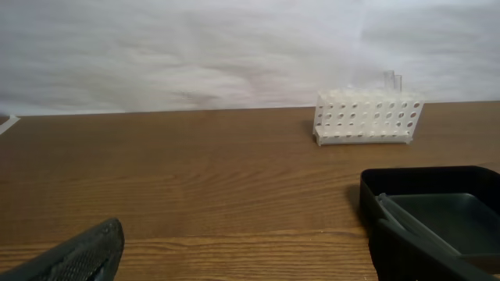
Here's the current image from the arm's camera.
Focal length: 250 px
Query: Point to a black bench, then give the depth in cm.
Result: Can't see any black bench
